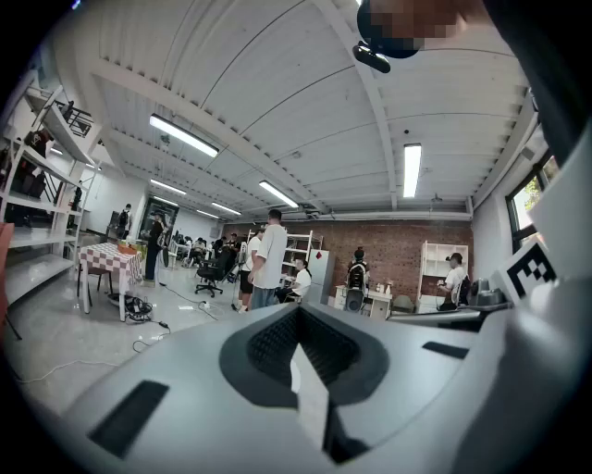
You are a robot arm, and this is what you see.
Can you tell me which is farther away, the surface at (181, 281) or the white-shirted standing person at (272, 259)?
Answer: The surface at (181, 281).
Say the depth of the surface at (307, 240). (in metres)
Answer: Approx. 4.311 metres.
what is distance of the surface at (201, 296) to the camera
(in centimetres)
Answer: Approx. 233.6 centimetres.
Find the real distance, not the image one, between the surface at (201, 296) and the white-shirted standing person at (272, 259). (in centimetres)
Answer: Approx. 202.6 centimetres.
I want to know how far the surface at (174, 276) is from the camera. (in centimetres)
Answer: Approx. 283.7 centimetres.
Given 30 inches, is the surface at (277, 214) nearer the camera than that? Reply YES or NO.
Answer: NO.
